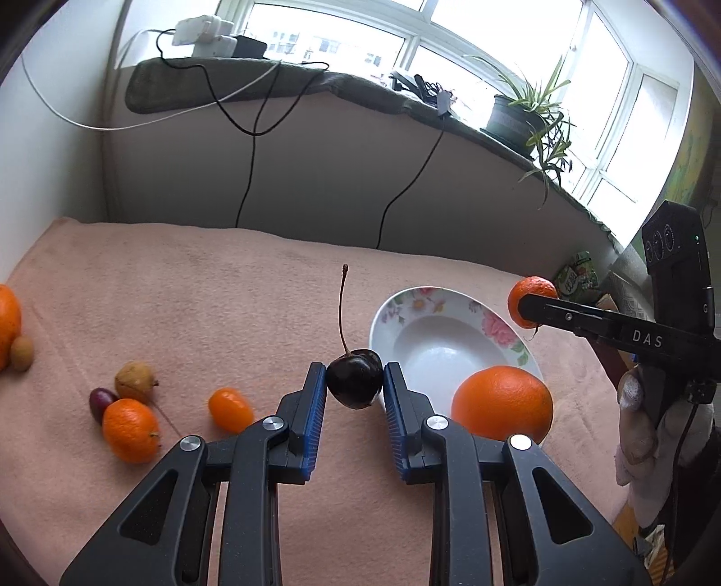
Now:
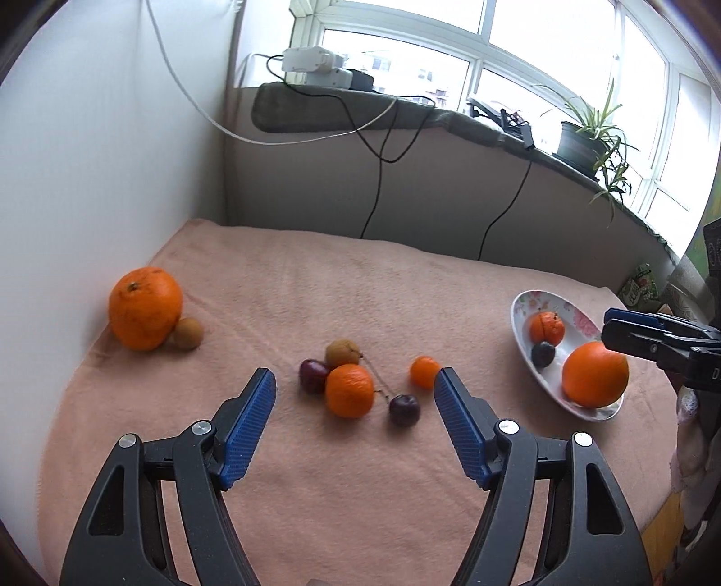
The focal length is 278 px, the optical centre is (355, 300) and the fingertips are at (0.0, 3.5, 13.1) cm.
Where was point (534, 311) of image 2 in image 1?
[419, 315]
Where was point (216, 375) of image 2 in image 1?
[38, 399]
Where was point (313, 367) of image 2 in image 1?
[101, 397]
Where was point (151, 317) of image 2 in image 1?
out of view
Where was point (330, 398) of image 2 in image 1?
[106, 438]
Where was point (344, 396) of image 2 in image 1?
[113, 439]
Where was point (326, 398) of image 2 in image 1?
[106, 437]
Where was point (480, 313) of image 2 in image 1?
[340, 319]
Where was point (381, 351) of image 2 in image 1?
[185, 376]
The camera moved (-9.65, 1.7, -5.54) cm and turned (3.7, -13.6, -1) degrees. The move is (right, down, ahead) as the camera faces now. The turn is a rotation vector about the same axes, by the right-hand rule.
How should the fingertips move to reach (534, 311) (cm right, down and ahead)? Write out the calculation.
Match in image 1: (419, 315)
Lens distortion: too large to triangulate
Depth by eye ≈ 27.5 cm
Right of the camera ≈ 20.9 cm
Down from the camera ≈ 1.3 cm
Offset = (right, down, depth) − fingertips = (20.9, 1.3, 27.5) − (0.0, 3.5, 13.1) = (20.9, -2.2, 14.4) cm
Between the fingers? no
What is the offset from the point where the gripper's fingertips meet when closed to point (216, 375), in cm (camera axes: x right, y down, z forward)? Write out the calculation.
Match in image 1: (38, 399)
Lens distortion: too large to triangulate
Depth by eye ≈ 18.4 cm
Right of the camera ≈ -10.4 cm
Down from the camera ≈ 5.6 cm
Offset = (right, down, depth) − fingertips = (-10.4, 5.6, 18.4) − (0.0, 3.5, 13.1) = (-10.4, 2.1, 5.3) cm
Between the fingers? no
